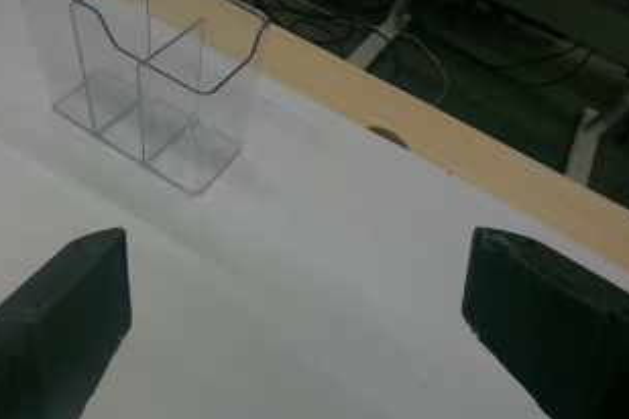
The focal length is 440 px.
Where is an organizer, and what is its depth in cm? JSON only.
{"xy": [151, 82], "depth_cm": 23.1}
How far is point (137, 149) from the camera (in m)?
0.287
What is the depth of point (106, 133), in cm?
29.1
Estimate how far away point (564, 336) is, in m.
0.070
